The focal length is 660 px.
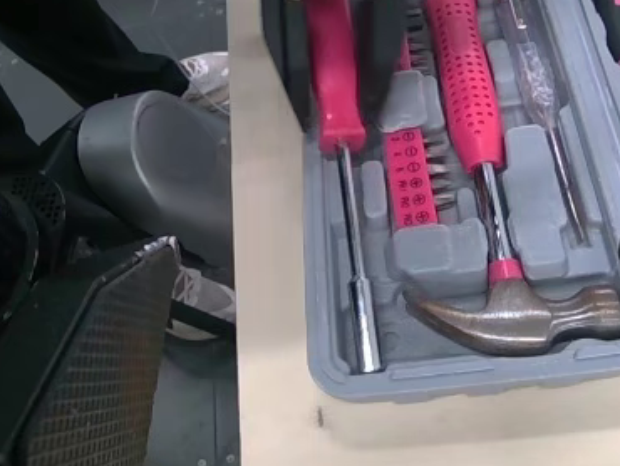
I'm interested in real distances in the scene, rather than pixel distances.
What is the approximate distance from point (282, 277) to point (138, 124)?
0.18m

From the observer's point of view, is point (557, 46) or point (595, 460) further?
point (557, 46)

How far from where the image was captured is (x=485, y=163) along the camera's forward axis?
25.5 centimetres

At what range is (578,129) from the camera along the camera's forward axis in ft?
0.83

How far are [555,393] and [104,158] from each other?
0.925 ft

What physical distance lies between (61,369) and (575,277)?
20.4cm

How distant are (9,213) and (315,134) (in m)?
0.14

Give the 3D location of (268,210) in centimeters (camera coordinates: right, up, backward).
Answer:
(-1.8, 1.0, -28.6)

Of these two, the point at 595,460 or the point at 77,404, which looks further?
the point at 595,460

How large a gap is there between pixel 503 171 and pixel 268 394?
12.5cm

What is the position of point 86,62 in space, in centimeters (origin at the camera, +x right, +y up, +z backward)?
(-33.3, 25.4, -97.4)

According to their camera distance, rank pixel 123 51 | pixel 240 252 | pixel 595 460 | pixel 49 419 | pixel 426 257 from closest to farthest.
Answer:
1. pixel 49 419
2. pixel 595 460
3. pixel 426 257
4. pixel 240 252
5. pixel 123 51

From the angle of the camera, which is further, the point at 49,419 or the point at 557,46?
the point at 557,46

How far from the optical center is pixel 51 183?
33.1 centimetres

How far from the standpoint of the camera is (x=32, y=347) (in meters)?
0.07

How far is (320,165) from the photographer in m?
0.27

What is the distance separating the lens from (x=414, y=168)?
260mm

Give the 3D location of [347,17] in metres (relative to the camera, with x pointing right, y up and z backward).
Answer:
(0.016, 0.091, -0.273)

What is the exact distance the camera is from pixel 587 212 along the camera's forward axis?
23.8 centimetres

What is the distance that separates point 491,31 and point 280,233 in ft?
0.45

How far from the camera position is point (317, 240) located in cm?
25.7

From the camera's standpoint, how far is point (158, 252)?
3.72 inches

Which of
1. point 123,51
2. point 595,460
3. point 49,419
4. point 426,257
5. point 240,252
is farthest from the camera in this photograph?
point 123,51
